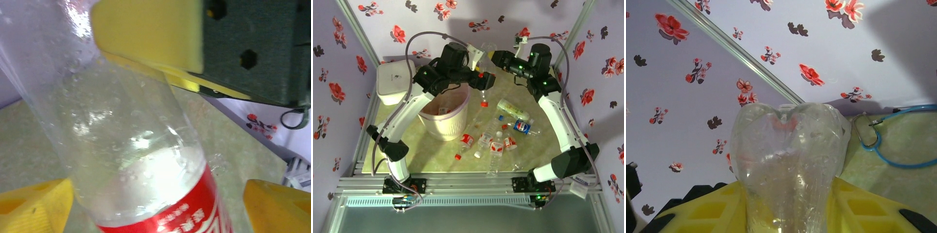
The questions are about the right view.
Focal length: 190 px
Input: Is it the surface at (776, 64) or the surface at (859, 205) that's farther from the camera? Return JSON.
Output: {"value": "surface at (776, 64)"}
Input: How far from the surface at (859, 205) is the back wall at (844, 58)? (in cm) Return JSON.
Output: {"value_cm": 54.2}
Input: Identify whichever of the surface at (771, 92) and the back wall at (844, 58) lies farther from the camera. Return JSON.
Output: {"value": "surface at (771, 92)"}
